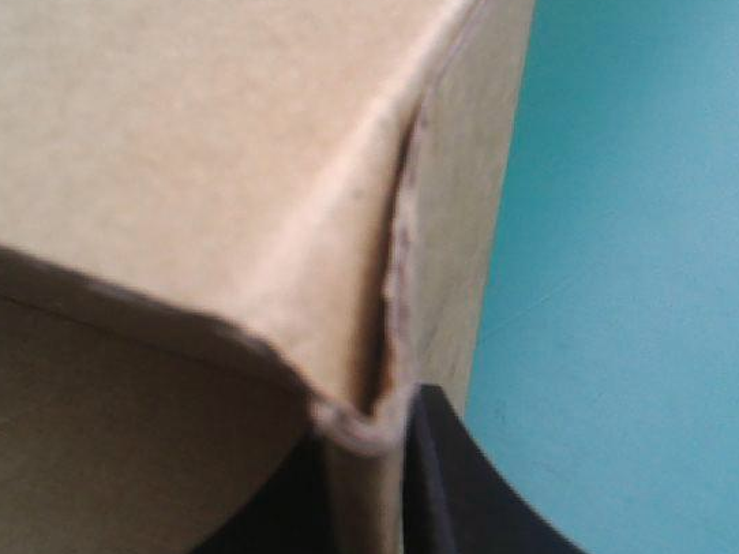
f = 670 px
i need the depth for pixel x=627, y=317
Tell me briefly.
The scene depth at pixel x=627, y=317 is 0.264 m.
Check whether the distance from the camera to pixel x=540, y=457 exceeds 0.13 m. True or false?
true
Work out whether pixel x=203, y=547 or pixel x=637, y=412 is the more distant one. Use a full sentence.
Of pixel x=203, y=547 and pixel x=637, y=412, the one farther from the camera is pixel x=637, y=412.
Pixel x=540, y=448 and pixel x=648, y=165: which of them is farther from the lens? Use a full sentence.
Between pixel x=540, y=448 and pixel x=648, y=165, the more distant from the lens is pixel x=648, y=165.
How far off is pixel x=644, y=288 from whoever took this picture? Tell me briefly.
Pixel x=644, y=288 appears at a camera distance of 0.270 m.
